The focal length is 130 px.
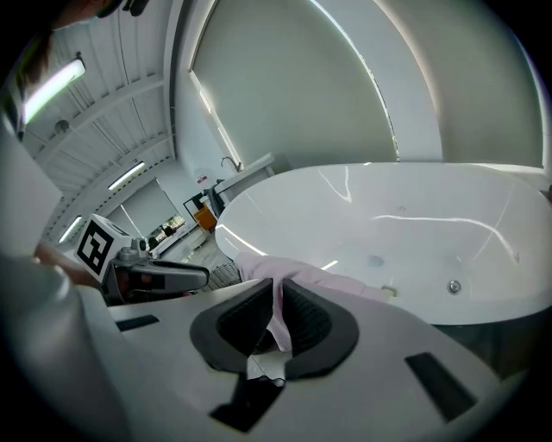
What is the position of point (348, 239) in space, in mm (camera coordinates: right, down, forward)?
(428, 131, 713)

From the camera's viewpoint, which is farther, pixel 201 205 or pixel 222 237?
pixel 201 205

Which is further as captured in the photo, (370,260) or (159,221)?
(159,221)

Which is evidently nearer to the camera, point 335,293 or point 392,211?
point 335,293

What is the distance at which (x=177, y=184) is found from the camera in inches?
157.31

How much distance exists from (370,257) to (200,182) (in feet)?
8.639

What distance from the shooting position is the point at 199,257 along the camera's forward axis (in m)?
2.041

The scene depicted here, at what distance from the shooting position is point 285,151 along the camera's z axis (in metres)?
1.044

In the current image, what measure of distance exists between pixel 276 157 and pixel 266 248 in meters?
0.896

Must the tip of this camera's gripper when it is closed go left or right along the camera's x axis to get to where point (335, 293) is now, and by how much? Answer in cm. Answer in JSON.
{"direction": "right", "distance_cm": 4.9}

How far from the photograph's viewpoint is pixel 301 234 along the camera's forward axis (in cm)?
76.1

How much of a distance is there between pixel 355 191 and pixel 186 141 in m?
3.112

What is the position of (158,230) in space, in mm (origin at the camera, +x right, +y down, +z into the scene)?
(-4363, 496, 3861)

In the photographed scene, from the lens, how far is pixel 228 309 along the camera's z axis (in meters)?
0.062

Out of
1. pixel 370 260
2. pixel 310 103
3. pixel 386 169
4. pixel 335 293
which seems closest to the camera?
pixel 335 293

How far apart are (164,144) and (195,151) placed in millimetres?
2129

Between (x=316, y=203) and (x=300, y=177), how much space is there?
0.617 feet

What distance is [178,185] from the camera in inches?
158.59

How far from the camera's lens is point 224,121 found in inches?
51.26

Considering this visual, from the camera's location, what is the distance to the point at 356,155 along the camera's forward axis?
0.690 m

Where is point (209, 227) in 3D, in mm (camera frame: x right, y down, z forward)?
(-1564, 232, 2858)

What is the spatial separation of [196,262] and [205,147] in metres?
1.862

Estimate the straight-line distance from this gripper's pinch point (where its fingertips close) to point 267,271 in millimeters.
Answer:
130

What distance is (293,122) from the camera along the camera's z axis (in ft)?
2.713

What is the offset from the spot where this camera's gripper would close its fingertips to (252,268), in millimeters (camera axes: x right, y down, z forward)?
(-45, 57, 164)

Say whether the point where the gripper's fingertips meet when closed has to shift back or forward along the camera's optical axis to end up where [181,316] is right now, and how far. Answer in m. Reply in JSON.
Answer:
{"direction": "back", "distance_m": 0.057}

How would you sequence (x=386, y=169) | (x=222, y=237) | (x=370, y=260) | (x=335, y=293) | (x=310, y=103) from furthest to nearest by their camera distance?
(x=310, y=103), (x=370, y=260), (x=386, y=169), (x=222, y=237), (x=335, y=293)
